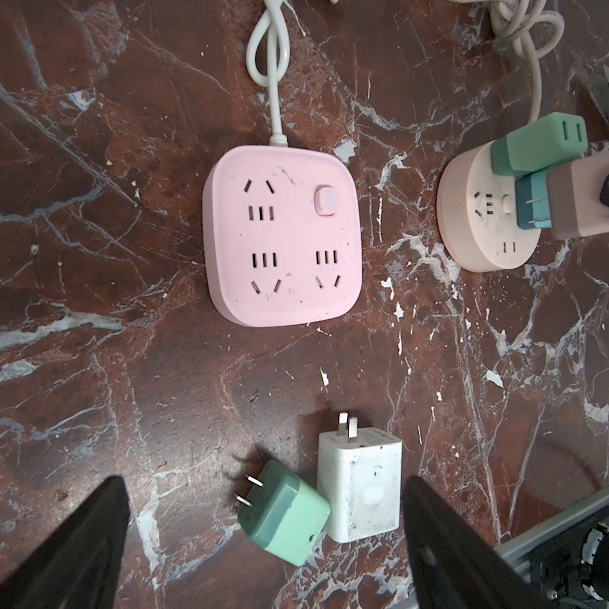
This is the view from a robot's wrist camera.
Rotate the picture so its right edge becomes the top. Is the round beige power strip now above or below the plug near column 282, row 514?
A. below B. above
B
Is it false or true that the round beige power strip lies on the side of the plug opposite the left?
A. false B. true
B
